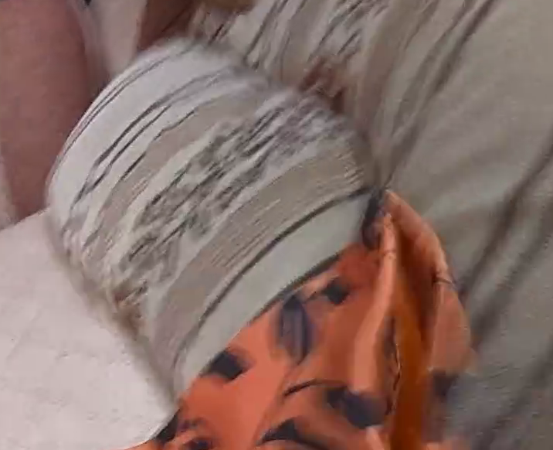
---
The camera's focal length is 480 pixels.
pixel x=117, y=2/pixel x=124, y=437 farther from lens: pixel x=117, y=2
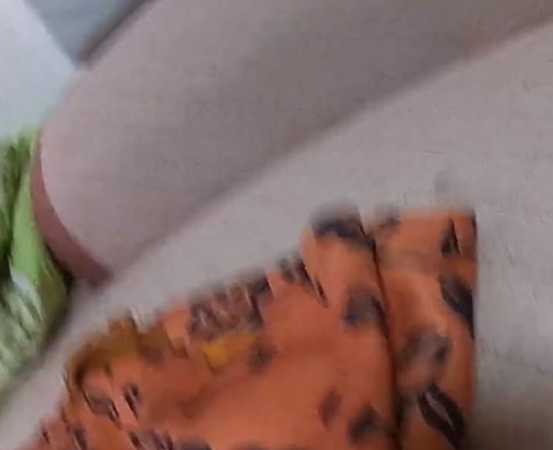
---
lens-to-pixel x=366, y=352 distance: 7 inches
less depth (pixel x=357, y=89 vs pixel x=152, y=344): pixel x=152, y=344
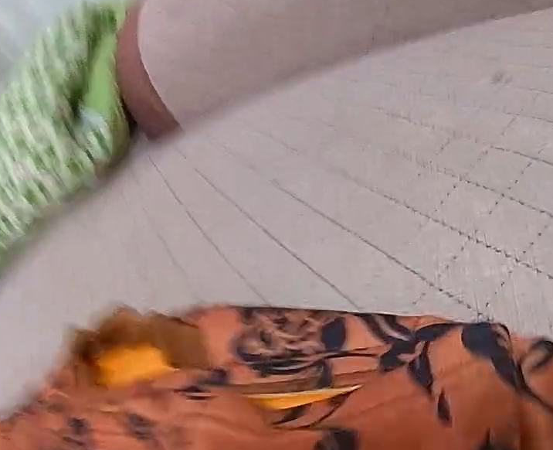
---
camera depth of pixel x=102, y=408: 11 inches
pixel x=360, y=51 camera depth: 21 inches
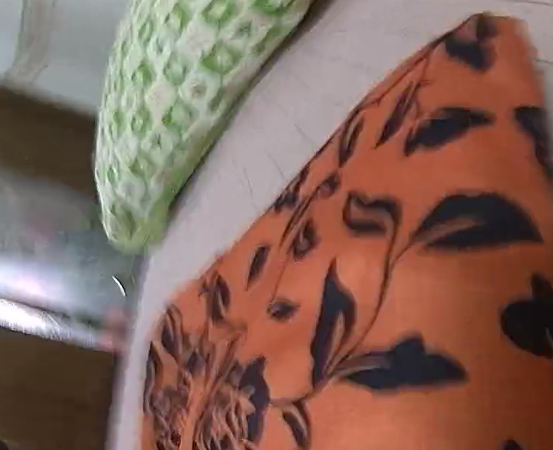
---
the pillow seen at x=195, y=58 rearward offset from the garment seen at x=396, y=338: 17 inches
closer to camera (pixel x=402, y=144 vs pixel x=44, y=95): pixel x=402, y=144
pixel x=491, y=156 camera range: 5 inches
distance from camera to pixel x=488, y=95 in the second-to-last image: 13 inches
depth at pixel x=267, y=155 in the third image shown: 18 inches
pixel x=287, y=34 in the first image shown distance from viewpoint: 12 inches
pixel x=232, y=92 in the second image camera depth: 17 inches
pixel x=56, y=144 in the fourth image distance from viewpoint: 48 inches
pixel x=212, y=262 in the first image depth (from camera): 9 inches
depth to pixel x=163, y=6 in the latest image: 22 inches
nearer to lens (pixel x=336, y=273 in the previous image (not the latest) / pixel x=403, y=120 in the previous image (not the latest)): pixel x=336, y=273 in the previous image (not the latest)
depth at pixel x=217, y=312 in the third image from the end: 11 inches
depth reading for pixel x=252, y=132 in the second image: 17 inches
